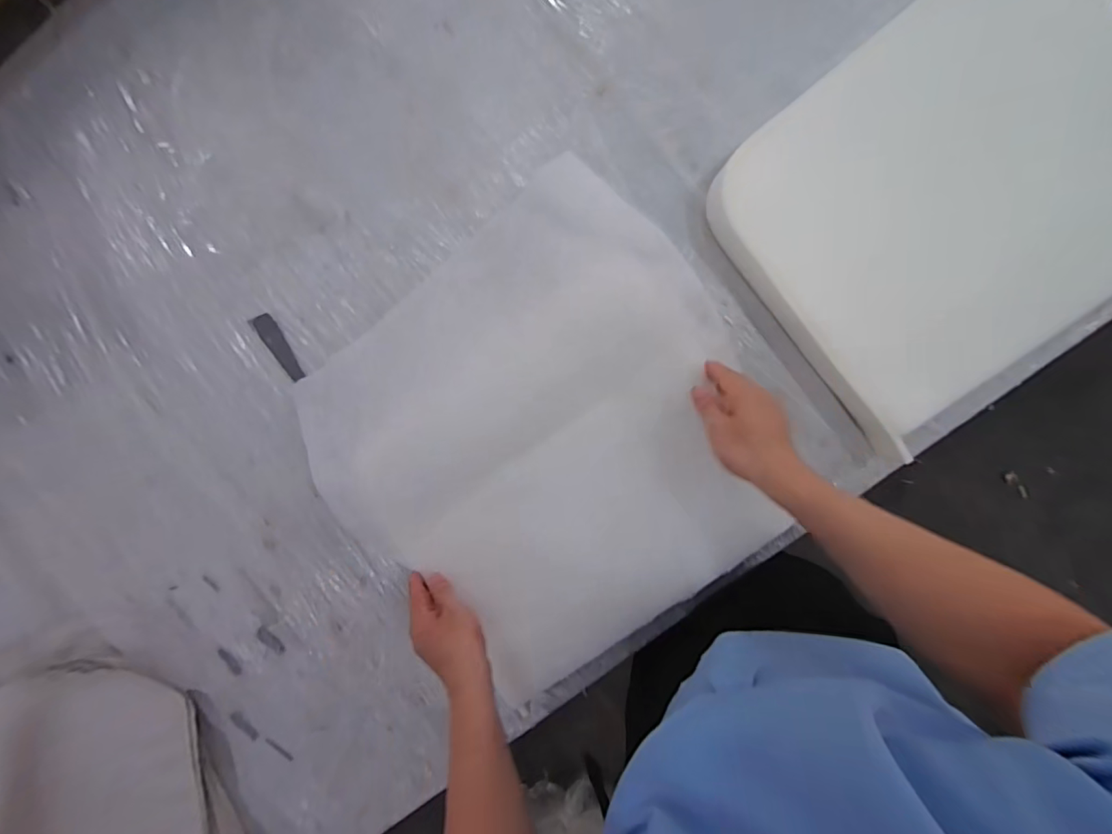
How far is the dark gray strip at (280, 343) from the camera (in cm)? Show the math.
Opposite edges: (257, 315), (303, 378)
Real size ≈ 10.9 cm
Size in the image = √((303 − 257)² + (378 − 315)²) = 78 px
Focal length ≈ 480 px
Distance from the camera = focal length × real size ÷ size in the image = 480 × 10.9 ÷ 78 = 67.1 cm
